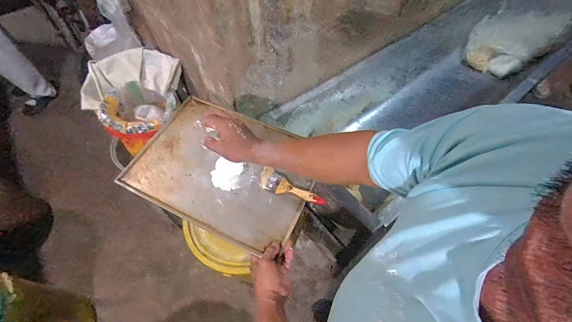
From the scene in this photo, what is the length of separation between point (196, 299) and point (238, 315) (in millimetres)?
241

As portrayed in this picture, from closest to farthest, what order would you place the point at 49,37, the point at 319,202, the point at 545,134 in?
the point at 545,134 → the point at 319,202 → the point at 49,37

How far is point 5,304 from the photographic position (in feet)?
2.782

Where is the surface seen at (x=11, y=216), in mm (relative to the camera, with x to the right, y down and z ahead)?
(-1565, 317, 1490)

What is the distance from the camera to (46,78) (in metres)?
2.106

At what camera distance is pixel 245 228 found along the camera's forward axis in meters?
0.602

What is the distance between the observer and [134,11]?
50.11 inches

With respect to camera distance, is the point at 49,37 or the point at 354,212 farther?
the point at 49,37

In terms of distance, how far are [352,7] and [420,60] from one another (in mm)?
635

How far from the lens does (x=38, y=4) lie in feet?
6.252

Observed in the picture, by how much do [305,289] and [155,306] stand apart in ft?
2.607

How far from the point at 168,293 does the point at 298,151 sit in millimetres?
1315

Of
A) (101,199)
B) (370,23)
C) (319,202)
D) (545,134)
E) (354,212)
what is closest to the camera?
(545,134)

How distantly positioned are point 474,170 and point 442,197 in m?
0.039

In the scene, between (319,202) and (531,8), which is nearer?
(319,202)

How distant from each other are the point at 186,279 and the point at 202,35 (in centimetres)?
123.1

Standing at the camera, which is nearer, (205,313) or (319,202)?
(319,202)

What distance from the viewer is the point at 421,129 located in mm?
356

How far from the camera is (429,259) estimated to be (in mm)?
243

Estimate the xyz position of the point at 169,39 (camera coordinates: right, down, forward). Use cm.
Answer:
(-47.8, -49.6, 106.8)

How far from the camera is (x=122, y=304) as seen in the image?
1.363 m

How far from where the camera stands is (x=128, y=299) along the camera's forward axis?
1.376 meters

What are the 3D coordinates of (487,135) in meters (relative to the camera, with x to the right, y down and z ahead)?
(0.189, -0.024, 0.244)
